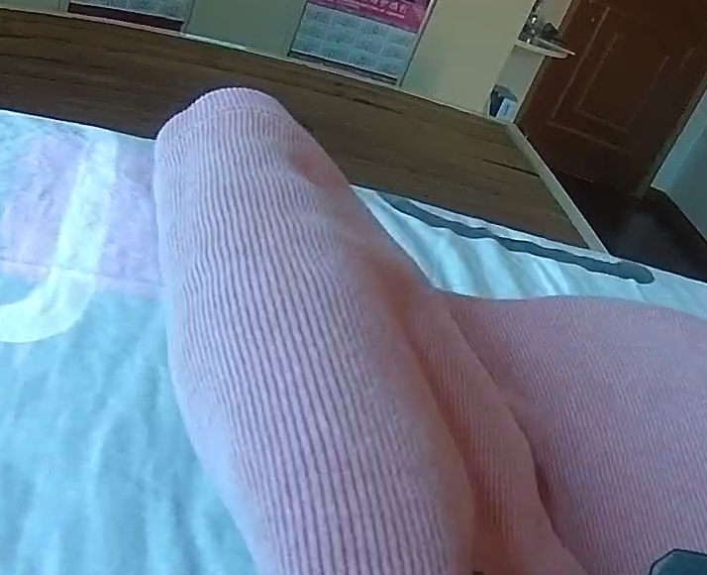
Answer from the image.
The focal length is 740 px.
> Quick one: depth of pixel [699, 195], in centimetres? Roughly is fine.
328 centimetres
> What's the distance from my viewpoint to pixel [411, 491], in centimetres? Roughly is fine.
12 centimetres
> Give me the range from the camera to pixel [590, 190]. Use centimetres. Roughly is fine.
328 centimetres
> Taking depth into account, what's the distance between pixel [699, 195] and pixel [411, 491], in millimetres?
3594 millimetres
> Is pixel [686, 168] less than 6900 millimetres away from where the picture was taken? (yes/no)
yes
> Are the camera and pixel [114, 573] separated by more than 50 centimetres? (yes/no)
no
